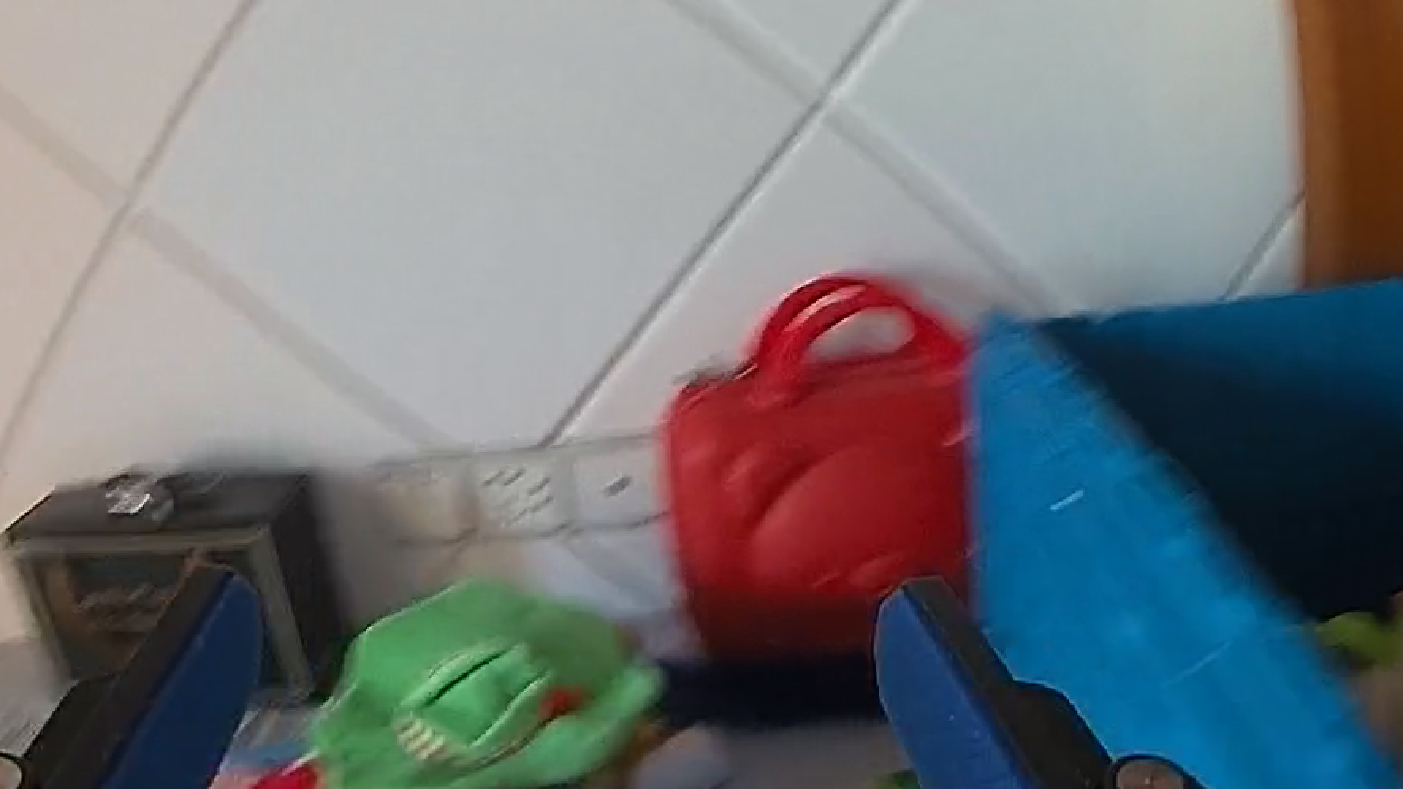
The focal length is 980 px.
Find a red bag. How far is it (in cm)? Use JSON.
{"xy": [809, 476], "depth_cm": 64.6}
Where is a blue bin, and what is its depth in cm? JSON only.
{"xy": [1197, 523], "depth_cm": 26.8}
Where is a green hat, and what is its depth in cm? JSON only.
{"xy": [485, 689], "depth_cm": 56.3}
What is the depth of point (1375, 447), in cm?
50.5
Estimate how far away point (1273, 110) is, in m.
0.70
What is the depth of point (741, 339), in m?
0.79
